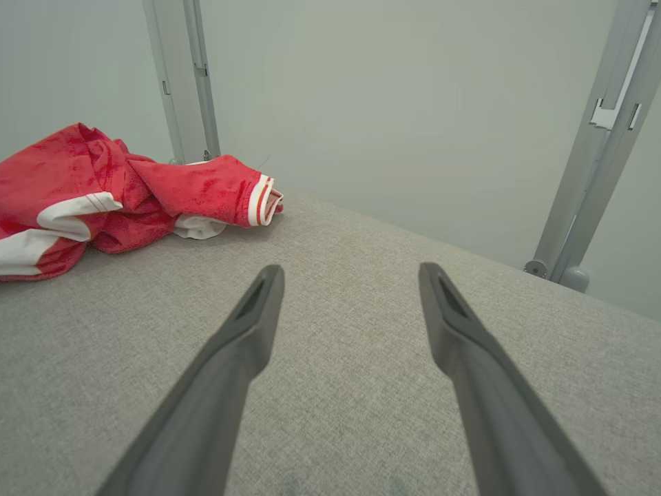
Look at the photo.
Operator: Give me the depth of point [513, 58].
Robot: 47 cm
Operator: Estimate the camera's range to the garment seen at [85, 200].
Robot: 27 cm
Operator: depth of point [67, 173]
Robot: 29 cm
